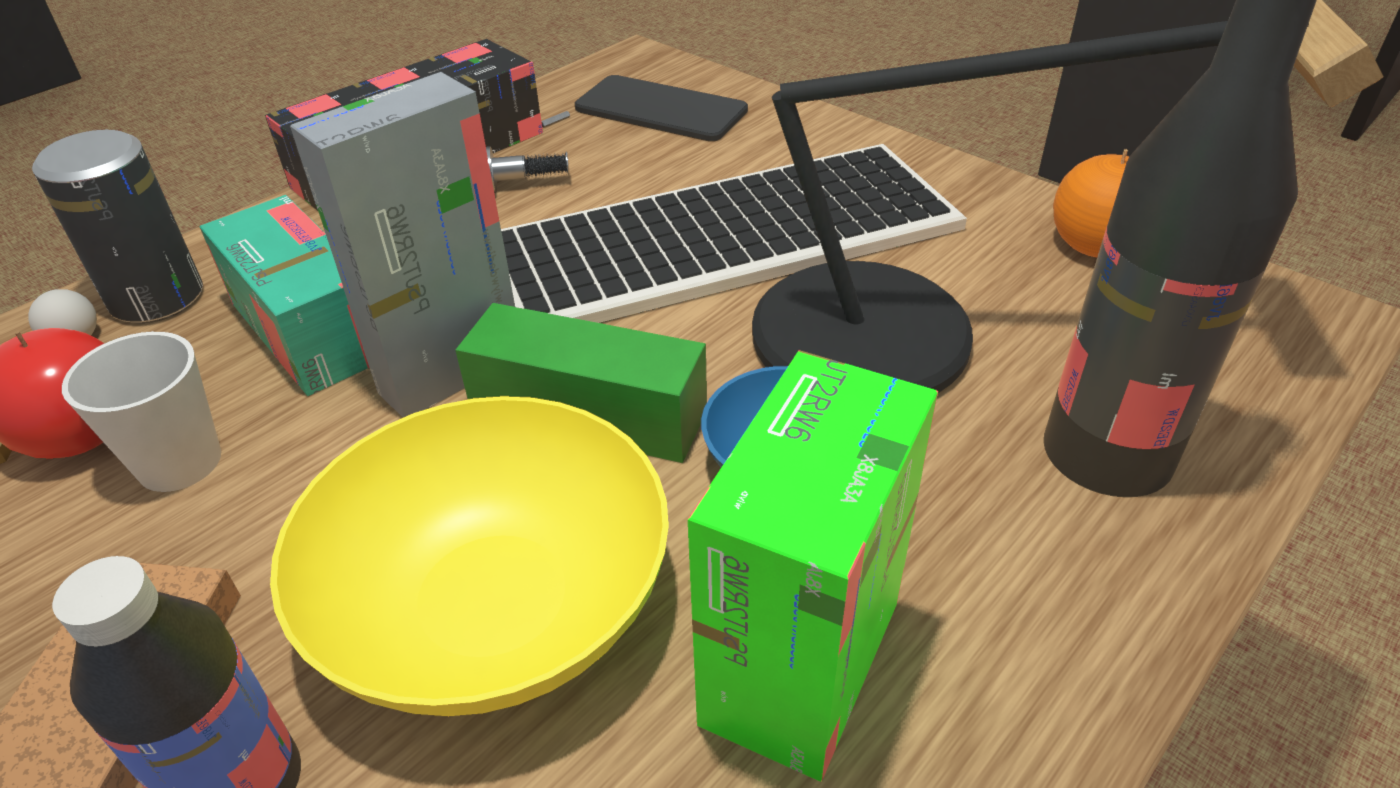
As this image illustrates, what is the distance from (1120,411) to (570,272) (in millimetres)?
384

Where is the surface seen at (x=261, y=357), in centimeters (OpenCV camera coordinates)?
(-30.2, -2.5, 67.3)

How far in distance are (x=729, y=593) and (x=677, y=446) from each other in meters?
0.208

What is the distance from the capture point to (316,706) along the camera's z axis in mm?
475

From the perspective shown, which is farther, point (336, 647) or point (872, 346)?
point (872, 346)

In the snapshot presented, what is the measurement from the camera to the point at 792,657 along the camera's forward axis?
387 millimetres

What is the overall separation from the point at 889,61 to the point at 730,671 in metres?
2.269

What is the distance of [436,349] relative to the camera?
0.611 metres

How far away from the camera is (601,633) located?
48.0 centimetres

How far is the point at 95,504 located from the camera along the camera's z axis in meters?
0.576

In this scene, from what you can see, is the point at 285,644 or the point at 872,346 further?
the point at 872,346

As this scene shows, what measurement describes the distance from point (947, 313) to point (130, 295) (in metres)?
0.567

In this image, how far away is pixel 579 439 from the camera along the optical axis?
0.549m

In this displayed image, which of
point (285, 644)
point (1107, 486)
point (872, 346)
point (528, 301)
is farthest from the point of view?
point (528, 301)

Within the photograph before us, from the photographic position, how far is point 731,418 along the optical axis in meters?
0.594

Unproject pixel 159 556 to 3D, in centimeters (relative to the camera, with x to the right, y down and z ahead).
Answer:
(-30.2, 9.1, 54.6)

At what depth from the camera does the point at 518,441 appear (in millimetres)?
560
